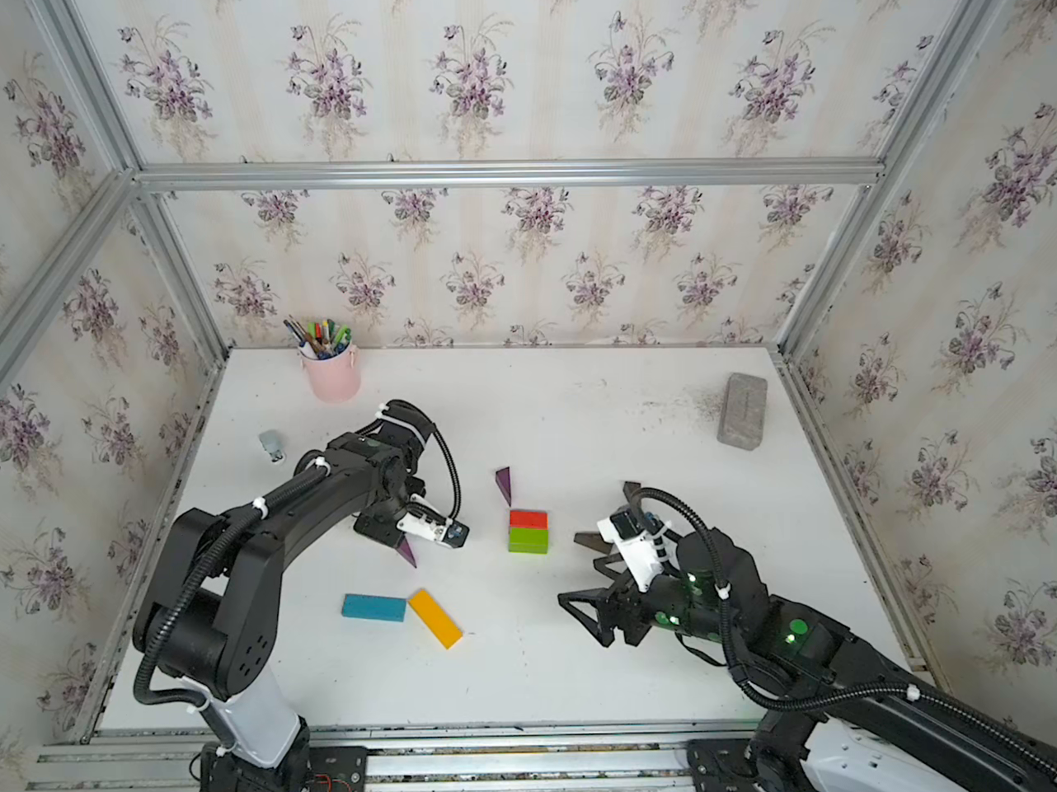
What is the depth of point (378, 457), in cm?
65.6
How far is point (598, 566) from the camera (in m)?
0.776
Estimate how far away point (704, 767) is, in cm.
74.8
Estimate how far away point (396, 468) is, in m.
0.680
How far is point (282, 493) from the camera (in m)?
0.552
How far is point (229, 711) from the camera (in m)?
0.527
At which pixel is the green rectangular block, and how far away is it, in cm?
(520, 539), 93.9 cm
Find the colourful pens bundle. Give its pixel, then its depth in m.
(327, 339), 1.091 m
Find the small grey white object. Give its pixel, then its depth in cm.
(272, 442), 103.1 cm
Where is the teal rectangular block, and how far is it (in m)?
(392, 609), 0.885 m
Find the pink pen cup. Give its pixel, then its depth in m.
(331, 378), 1.083 m
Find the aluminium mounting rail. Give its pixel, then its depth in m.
(583, 770), 0.761 m
